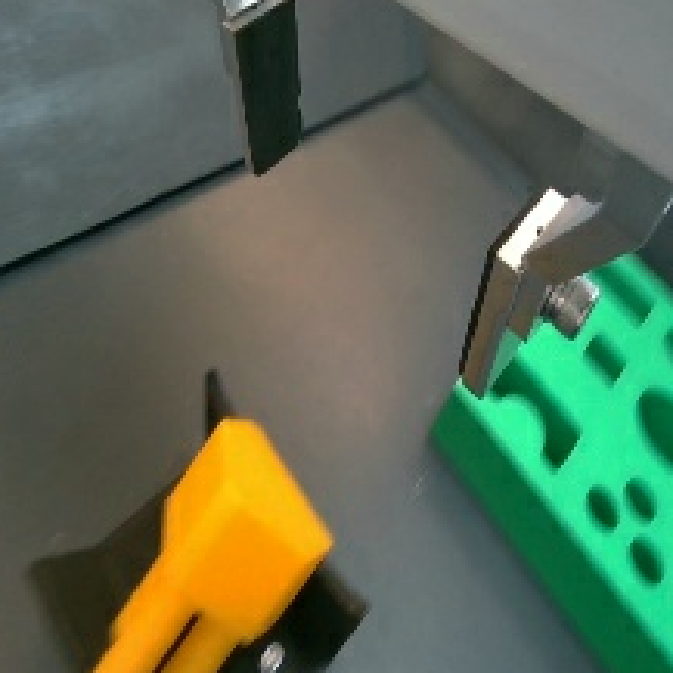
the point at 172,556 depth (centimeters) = 19
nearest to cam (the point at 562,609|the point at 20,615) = point at 20,615
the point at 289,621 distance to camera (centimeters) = 27
